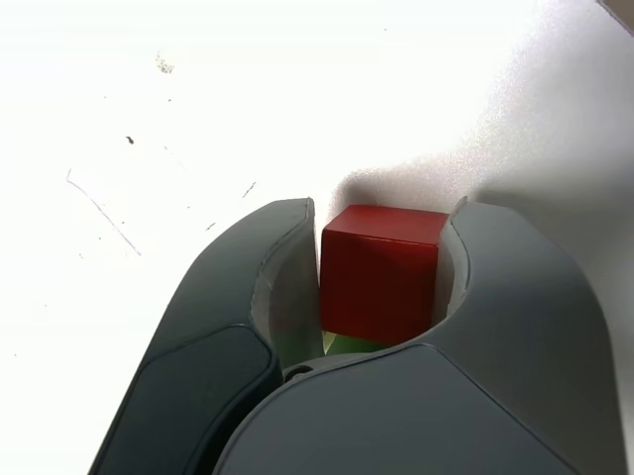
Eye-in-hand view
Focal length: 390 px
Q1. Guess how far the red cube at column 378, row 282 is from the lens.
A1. 4.9 in.

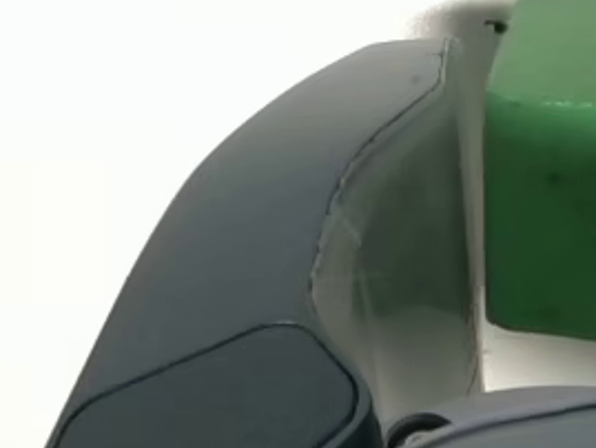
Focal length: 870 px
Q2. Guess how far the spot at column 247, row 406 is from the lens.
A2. 2.8 in.

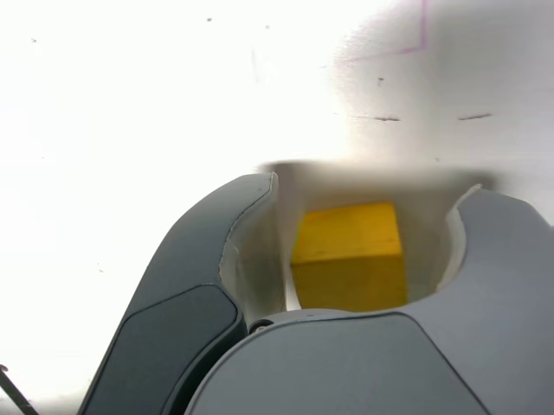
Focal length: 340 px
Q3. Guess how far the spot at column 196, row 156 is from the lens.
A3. 6.2 in.

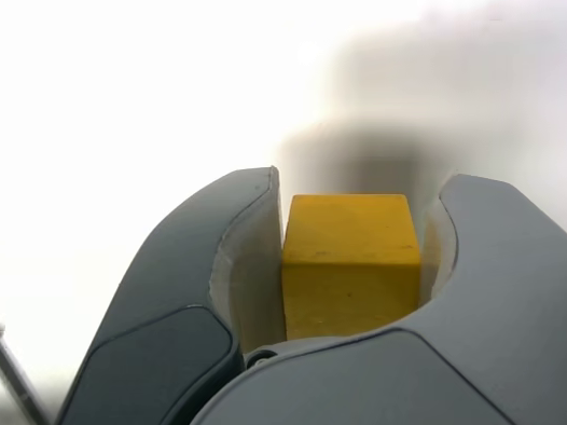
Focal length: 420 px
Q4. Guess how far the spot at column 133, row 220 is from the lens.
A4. 10.6 in.

